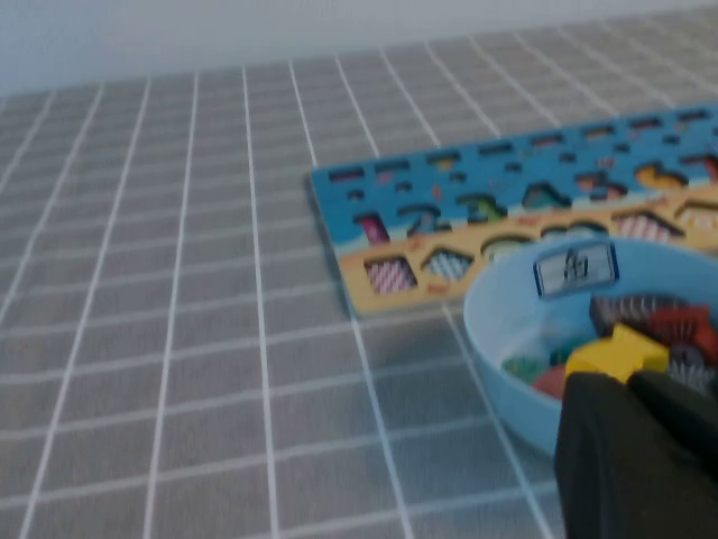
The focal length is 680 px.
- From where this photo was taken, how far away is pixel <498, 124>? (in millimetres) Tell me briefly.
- The camera is 548 millimetres from pixel <498, 124>.
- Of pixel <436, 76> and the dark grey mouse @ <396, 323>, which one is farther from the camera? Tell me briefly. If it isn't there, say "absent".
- absent
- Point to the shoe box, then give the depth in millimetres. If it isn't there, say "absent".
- absent
